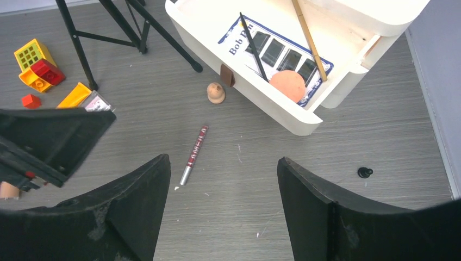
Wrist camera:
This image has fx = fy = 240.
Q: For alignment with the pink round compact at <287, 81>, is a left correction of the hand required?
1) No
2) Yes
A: 1
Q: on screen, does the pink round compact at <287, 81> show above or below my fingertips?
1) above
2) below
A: 1
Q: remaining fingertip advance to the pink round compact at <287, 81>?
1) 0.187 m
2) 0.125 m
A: 1
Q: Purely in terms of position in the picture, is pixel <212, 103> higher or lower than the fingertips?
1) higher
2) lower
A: 1
